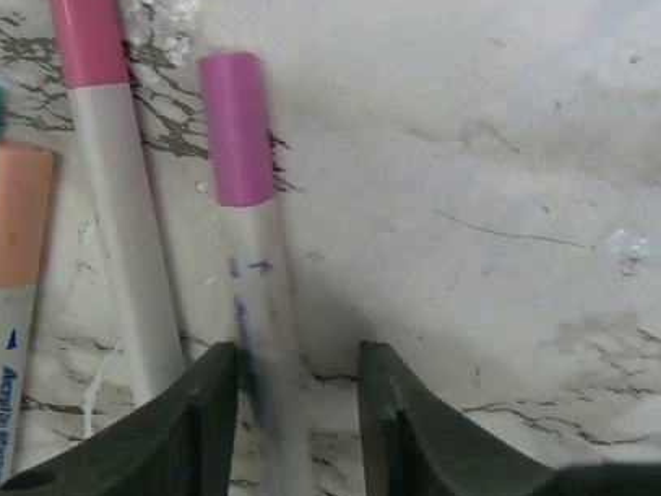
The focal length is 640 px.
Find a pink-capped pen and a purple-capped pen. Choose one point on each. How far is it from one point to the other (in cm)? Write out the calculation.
Pink-capped pen: at (114, 174), depth ≈ 13.1 cm
Purple-capped pen: at (267, 369), depth ≈ 14.7 cm
Gap across the image ≈ 5.2 cm
Depth gap = 14.7 - 13.1 = 1.6 cm
Straight-line distance = sqrt(gap across the image^2 + depth gap^2) = sqrt(5.2^2 + 1.6^2) = 5.4 cm
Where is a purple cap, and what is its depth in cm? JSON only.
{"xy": [236, 126], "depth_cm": 12.9}
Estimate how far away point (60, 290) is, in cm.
14.8
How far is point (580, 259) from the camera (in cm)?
14.7
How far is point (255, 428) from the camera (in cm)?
15.7
